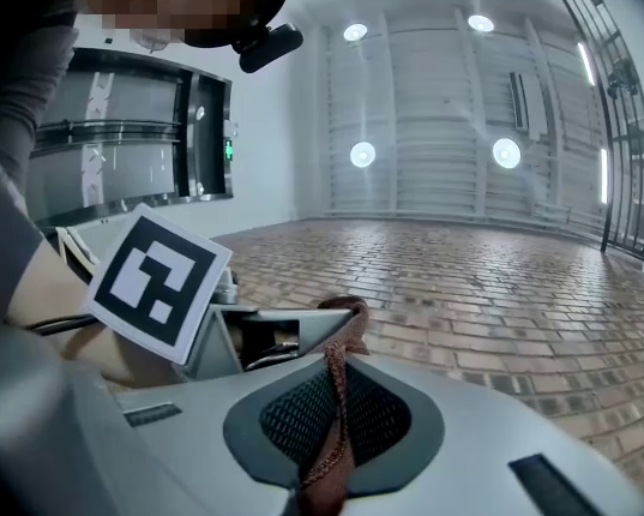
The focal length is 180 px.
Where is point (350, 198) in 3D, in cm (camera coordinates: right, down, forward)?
(70.9, -150.7, 441.6)

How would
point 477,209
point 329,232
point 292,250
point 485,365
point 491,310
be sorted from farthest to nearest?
point 477,209 → point 329,232 → point 292,250 → point 491,310 → point 485,365

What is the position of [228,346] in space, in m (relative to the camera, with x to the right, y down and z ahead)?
(-0.051, 0.047, 0.088)

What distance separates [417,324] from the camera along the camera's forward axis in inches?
17.91

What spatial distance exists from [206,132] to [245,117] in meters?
0.81

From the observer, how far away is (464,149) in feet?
9.45

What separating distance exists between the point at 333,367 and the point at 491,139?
5.02 metres

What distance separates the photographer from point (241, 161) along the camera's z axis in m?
2.76

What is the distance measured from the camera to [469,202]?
3119 mm

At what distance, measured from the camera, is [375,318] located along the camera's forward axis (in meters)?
0.51

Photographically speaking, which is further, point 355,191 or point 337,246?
point 355,191

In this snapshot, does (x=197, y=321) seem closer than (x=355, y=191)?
Yes

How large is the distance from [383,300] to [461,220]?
12.877ft

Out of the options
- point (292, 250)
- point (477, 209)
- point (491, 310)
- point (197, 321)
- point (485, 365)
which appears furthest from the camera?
point (477, 209)

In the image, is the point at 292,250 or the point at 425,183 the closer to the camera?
the point at 292,250

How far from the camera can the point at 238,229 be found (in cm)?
288.7

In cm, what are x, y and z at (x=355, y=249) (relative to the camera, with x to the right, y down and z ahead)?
(24.4, -6.6, 130.5)

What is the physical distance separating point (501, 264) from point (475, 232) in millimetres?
1466

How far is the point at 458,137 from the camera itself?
287.0cm

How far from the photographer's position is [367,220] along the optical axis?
324.7 cm

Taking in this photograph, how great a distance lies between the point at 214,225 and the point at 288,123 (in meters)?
2.73

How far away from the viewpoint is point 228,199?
268.0 cm

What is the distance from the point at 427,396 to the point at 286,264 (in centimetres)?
104.8
